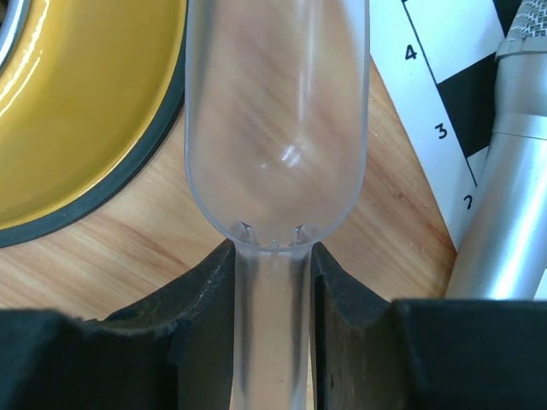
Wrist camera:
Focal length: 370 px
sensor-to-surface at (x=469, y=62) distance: 16 centimetres
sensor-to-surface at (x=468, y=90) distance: 16 centimetres
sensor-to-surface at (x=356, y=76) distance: 13 centimetres
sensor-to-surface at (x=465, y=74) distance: 16 centimetres
